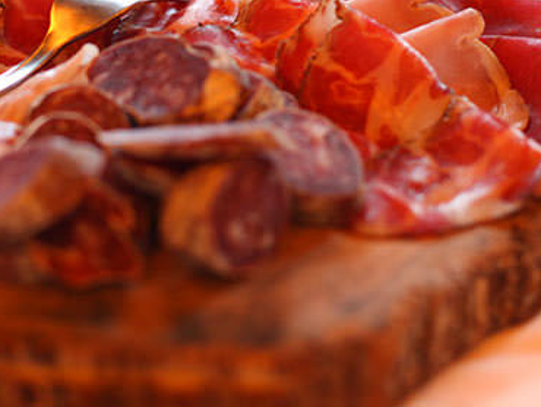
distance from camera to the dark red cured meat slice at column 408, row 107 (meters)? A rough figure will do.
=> About 0.61 metres
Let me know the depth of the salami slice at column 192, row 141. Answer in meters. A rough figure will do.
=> About 0.54 metres
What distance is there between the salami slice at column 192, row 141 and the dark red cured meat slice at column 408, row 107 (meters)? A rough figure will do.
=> About 0.10 metres
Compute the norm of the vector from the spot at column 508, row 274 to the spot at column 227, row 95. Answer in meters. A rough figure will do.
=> About 0.10 metres
